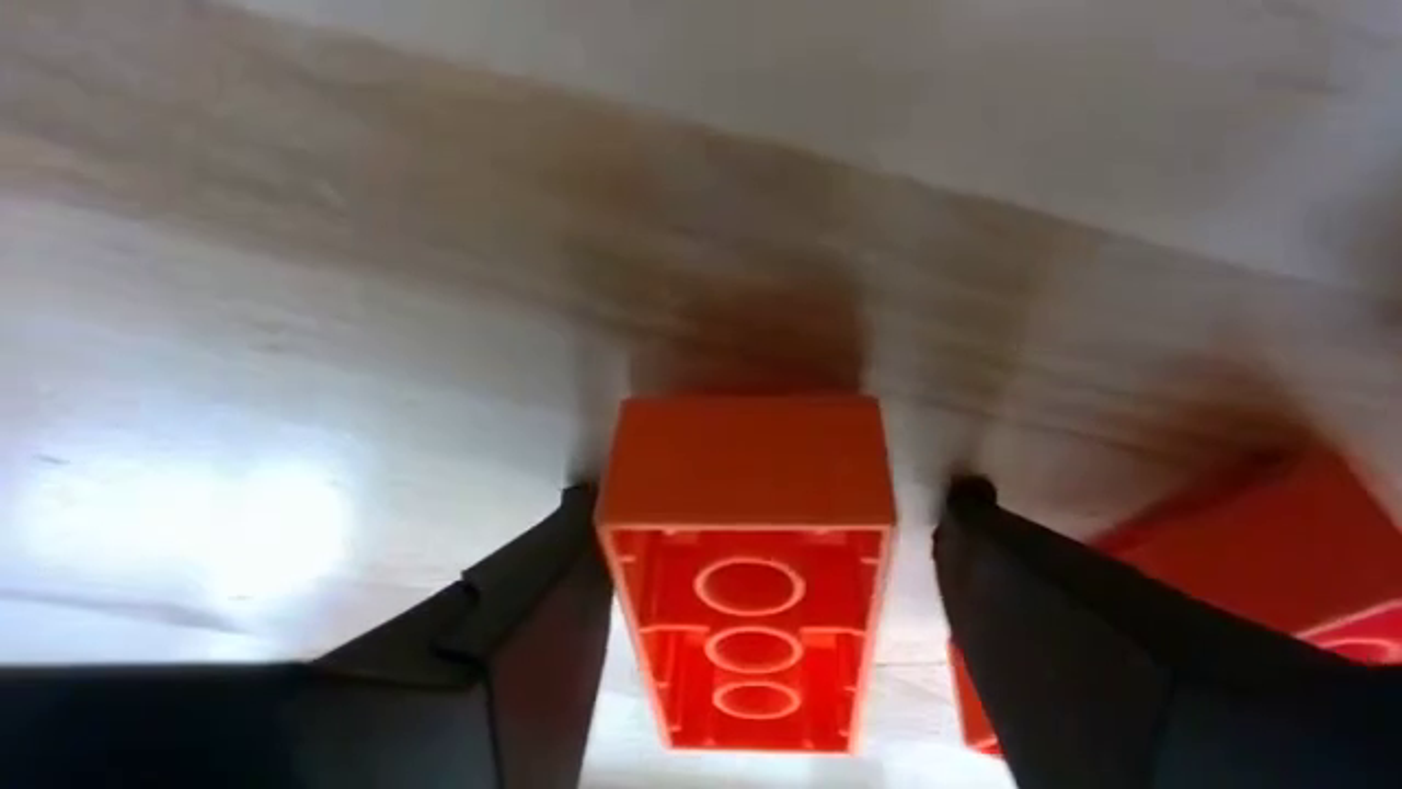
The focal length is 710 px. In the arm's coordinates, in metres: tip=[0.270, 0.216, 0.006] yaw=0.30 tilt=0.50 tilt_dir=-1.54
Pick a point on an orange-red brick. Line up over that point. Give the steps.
Orange-red brick: at (748, 575)
Going straight down, the gripper lands at: (773, 524)
Offset right in the image ≈ -0.002 m
Offset up in the image ≈ 0.013 m, after correcting for the viewing angle (in raw pixels, the point is below the landing spot)
Image right, in the arm's axes = (cos(yaw), sin(yaw)) = (cos(0.30), sin(0.30)) = (0.955, 0.296)
Image up, in the arm's axes = (-sin(yaw), cos(yaw)) = (-0.296, 0.955)
Move = offset right × image right + offset up × image up = -0.002 × (0.955, 0.296) + 0.013 × (-0.296, 0.955) = (-0.006, 0.012) m
New position = tip + move = (0.270, 0.216) + (-0.006, 0.012) = (0.264, 0.228) m
Distance to move = √((-0.006)² + 0.012²) = 0.013 m
Lined up before moving (within 0.02 m)? 0.013 < 0.02, so yes
